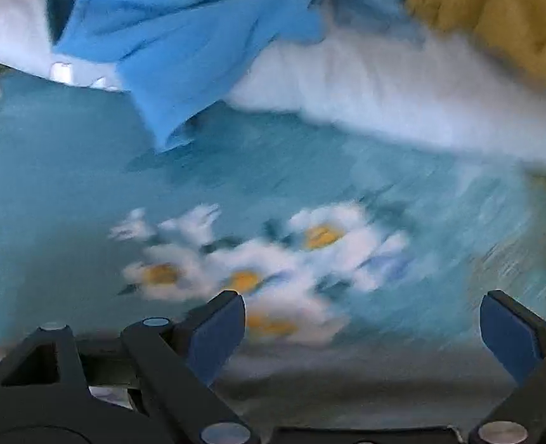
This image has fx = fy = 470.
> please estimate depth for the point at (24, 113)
about 41.8cm
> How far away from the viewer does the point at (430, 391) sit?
about 32.8cm
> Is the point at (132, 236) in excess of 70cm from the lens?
no
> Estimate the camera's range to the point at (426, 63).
about 45.2cm
